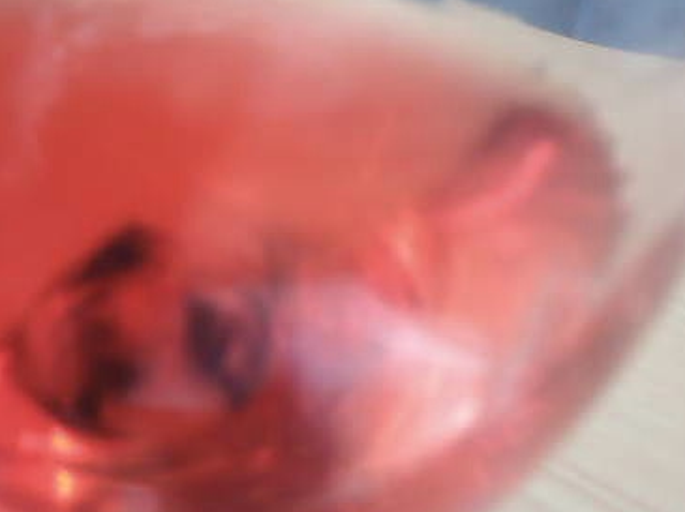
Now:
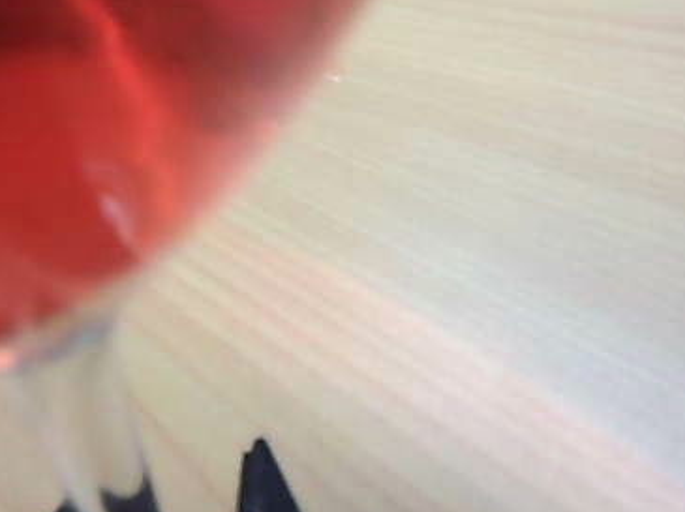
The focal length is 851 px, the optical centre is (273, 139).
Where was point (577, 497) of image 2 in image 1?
out of view
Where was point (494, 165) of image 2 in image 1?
out of view
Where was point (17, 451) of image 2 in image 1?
out of view
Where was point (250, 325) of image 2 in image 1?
out of view
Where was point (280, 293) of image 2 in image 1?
out of view
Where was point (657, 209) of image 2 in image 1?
out of view
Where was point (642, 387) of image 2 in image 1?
out of view
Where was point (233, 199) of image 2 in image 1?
out of view
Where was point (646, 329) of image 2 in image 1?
out of view
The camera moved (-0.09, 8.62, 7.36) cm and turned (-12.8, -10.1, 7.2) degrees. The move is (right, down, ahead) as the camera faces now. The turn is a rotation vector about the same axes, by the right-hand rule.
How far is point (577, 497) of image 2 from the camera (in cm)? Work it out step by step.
Match in image 1: out of view, so can't triangulate
Depth ≈ 13.7 cm
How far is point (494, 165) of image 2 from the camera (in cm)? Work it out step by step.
Match in image 1: out of view, so can't triangulate
Depth ≈ 19.5 cm
